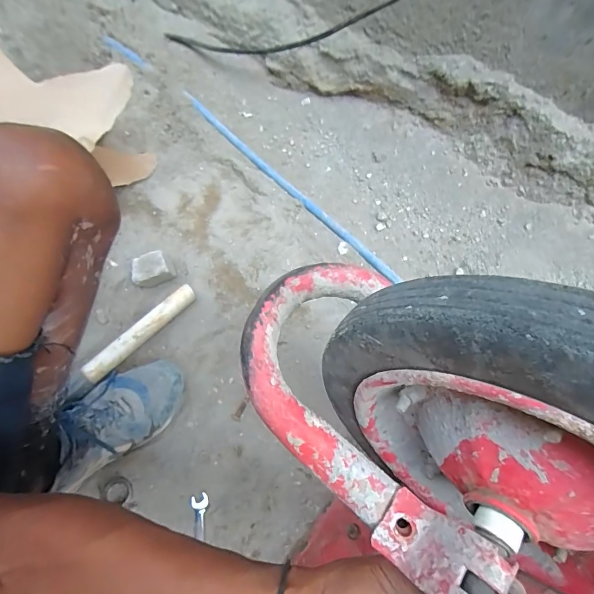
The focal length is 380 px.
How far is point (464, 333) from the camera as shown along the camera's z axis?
0.174m

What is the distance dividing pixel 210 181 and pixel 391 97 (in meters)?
0.406

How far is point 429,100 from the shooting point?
720 mm

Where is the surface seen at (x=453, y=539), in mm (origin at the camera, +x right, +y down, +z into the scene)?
(95, 147, 230)

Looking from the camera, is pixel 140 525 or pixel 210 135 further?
pixel 210 135

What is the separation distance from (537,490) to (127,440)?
47.8 centimetres

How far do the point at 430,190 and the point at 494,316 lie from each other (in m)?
0.675

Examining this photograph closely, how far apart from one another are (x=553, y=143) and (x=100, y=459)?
85.2 cm

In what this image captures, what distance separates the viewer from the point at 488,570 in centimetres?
20.9

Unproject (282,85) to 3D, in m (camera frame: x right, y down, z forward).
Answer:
(-0.034, -0.478, 0.859)

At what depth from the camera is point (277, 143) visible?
84.2 centimetres

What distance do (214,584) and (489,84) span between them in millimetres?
783

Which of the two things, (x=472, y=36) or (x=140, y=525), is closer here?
(x=140, y=525)

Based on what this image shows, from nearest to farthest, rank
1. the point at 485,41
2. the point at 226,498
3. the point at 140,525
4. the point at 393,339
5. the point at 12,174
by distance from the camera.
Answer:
1. the point at 393,339
2. the point at 12,174
3. the point at 140,525
4. the point at 226,498
5. the point at 485,41

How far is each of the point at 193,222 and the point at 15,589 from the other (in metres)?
0.601

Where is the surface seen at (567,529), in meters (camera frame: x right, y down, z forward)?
(0.152, 0.131, 0.214)

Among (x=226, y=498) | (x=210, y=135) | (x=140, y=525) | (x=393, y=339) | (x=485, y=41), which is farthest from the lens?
(x=210, y=135)

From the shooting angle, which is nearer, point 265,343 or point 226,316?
point 265,343

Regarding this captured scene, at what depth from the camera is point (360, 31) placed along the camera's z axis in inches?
27.90

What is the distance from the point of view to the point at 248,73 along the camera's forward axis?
0.867 metres

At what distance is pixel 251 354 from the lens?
279 millimetres

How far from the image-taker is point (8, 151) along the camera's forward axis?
261mm

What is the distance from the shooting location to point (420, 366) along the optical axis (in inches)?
8.31
